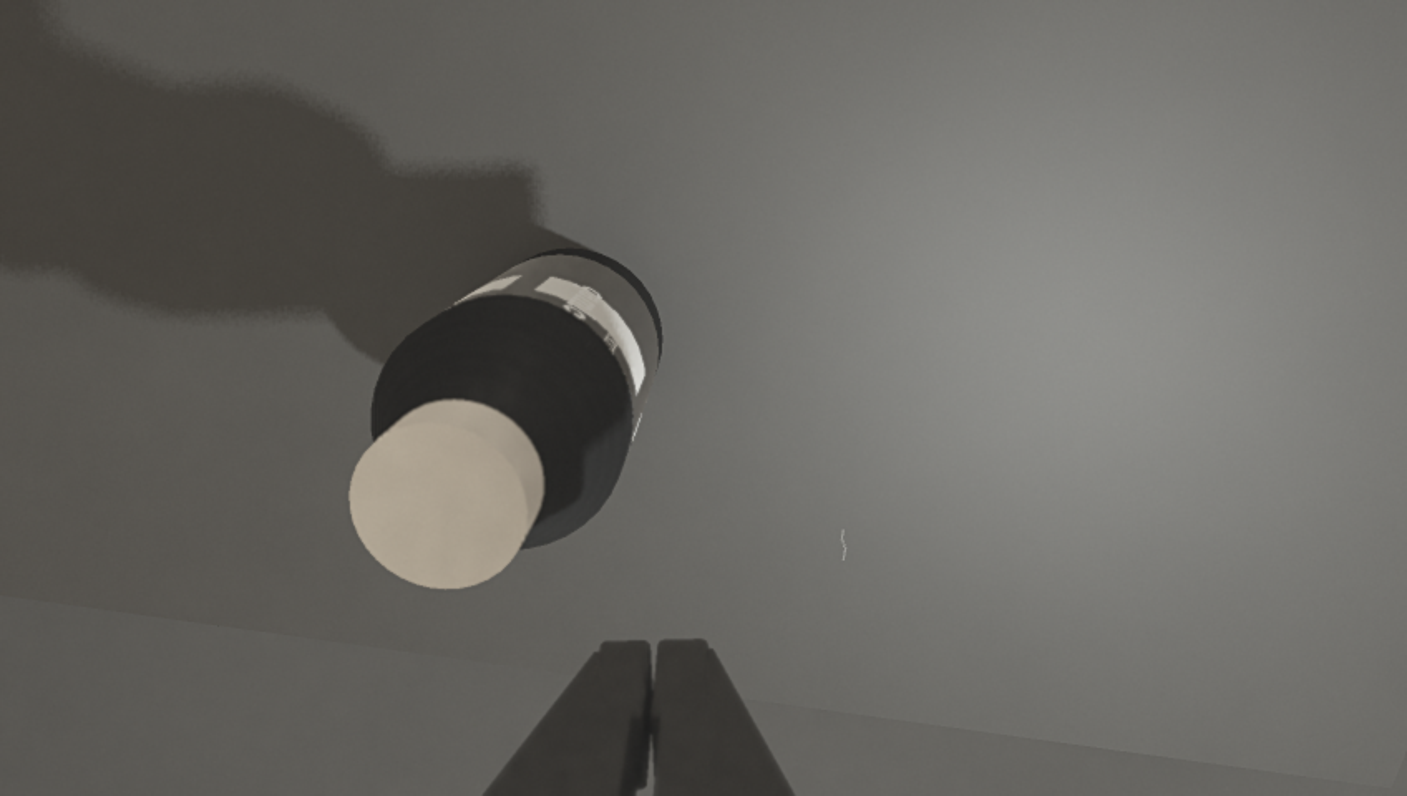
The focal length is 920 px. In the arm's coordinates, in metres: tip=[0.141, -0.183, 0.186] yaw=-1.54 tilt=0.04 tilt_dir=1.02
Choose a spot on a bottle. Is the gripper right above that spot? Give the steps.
Bottle: at (506, 418)
Going straight down, the gripper lands at: (702, 386)
Gap right in the image ≈ -0.028 m
Gap up in the image ≈ 0.028 m (measured parallel to the ground, though from here the point appears below the landing spot)
Image right, in the arm's axes = (cos(yaw), sin(yaw)) = (cos(-1.54), sin(-1.54)) = (0.031, -1.000)
Image up, in the arm's axes = (-sin(yaw), cos(yaw)) = (1.000, 0.031)
Move = gap right × image right + gap up × image up = -0.028 × (0.031, -1.000) + 0.028 × (1.000, 0.031) = (0.027, 0.029) m
New position = tip + move = (0.141, -0.183) + (0.027, 0.029) = (0.168, -0.154) m
Length of the move = √(0.027² + 0.029²) = 0.040 m
Lined up (within 0.02 m)? 0.040 ≥ 0.02, so no
